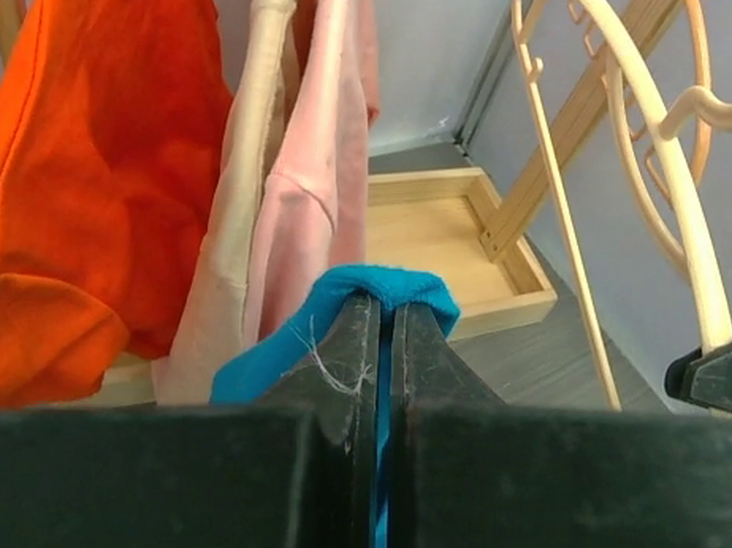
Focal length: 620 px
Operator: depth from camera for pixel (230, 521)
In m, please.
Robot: 0.032m
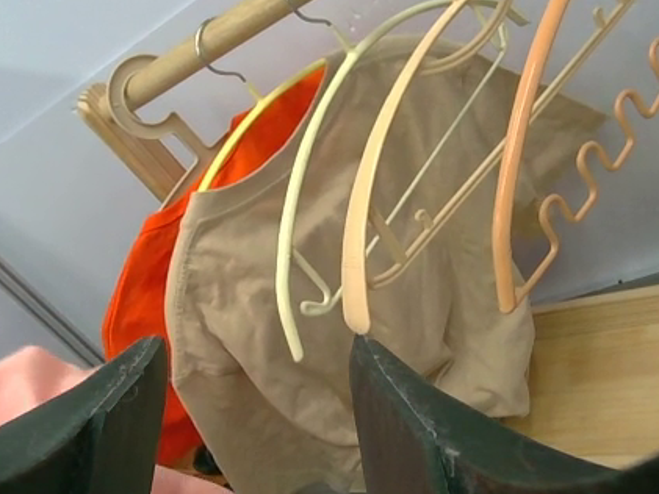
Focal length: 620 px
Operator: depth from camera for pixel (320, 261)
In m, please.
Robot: 0.580m
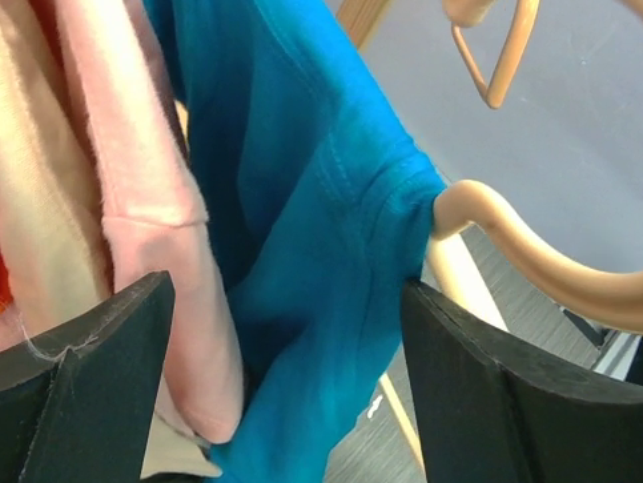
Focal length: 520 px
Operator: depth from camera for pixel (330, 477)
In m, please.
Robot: 0.526m
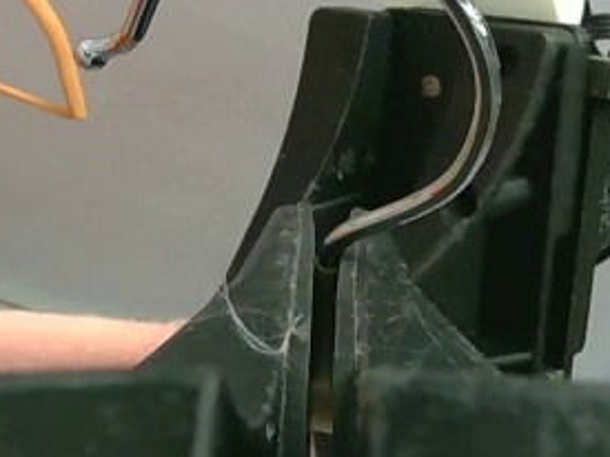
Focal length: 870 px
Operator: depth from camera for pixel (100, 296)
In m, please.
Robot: 0.863m
